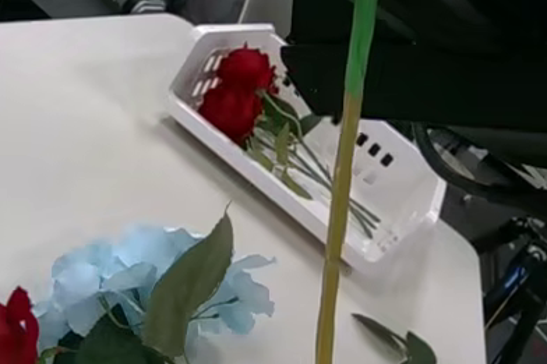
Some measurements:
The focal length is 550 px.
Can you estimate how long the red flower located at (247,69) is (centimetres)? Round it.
Looks like 7cm.

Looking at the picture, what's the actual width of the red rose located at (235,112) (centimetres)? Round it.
That'd be about 7cm.

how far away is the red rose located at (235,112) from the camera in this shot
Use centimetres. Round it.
The depth is 67cm.

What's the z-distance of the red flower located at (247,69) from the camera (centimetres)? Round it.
Close to 66cm.

